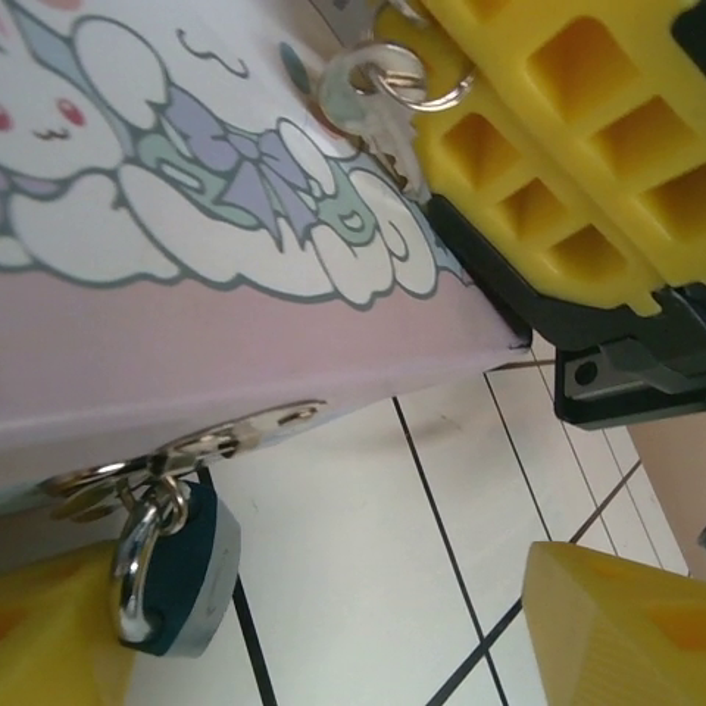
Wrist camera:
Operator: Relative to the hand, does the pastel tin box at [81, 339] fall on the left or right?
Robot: left
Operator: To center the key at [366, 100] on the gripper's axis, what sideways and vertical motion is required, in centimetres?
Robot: right by 0.4 cm and up by 6.8 cm
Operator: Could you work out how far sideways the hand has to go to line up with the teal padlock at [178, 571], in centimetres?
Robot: left by 2.3 cm
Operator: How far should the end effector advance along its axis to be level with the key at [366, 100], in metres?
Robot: 0.020 m
